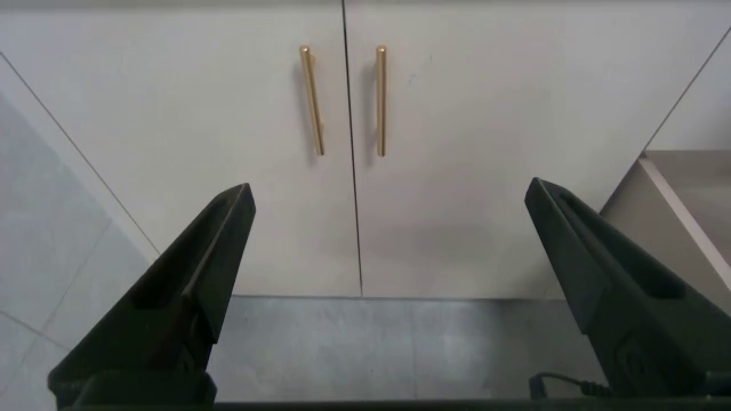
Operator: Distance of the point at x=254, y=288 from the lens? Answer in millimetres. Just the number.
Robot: 733
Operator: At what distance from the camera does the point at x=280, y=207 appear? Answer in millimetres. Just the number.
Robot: 543
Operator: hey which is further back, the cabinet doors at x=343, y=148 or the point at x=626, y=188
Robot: point at x=626, y=188
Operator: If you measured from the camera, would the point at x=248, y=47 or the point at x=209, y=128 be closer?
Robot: point at x=248, y=47
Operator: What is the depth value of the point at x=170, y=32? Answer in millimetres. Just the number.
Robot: 360
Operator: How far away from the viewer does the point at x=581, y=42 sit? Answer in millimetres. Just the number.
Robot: 359
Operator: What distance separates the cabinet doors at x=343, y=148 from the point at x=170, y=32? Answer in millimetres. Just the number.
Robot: 214
